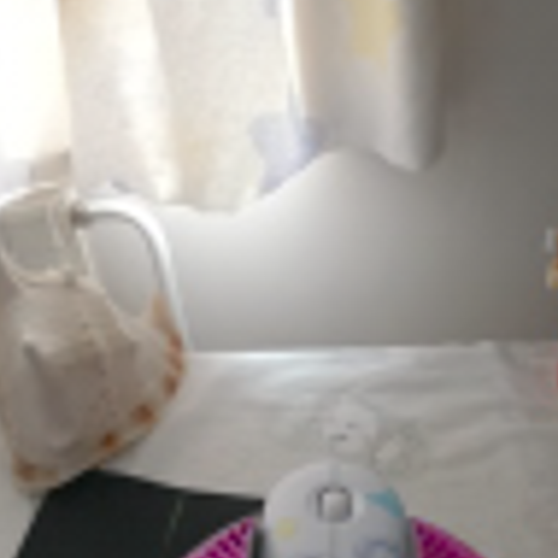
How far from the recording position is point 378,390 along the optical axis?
44.6 cm

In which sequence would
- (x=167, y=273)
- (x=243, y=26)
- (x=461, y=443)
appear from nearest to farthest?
1. (x=461, y=443)
2. (x=243, y=26)
3. (x=167, y=273)

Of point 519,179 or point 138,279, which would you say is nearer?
point 519,179

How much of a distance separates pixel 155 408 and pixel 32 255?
350 mm

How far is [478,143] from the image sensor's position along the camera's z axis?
61.8 cm

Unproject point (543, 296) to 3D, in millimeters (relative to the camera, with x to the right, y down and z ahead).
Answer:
(394, 20, 699)

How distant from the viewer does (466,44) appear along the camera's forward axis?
560 millimetres

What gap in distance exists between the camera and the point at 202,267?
2.546 ft

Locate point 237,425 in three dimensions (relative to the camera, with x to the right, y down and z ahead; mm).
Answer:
(-37, 125, 429)

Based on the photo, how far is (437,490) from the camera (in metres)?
0.347

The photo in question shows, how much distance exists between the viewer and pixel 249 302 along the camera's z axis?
2.616 ft

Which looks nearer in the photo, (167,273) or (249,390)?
(249,390)

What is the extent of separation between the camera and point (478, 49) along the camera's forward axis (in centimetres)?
56.0

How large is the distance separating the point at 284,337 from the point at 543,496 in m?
0.535

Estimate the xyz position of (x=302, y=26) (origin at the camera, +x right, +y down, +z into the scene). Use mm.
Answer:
(20, -294, 546)

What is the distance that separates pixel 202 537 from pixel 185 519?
2.2cm

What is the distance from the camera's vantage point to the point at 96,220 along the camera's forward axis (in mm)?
687

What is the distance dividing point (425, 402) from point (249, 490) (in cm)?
17.2

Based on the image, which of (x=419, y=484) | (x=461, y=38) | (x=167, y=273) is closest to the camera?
(x=419, y=484)

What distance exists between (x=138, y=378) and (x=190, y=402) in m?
0.056

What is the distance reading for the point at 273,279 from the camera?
76.8 centimetres

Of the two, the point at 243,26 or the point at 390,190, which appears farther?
the point at 390,190

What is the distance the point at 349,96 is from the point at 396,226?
0.201m
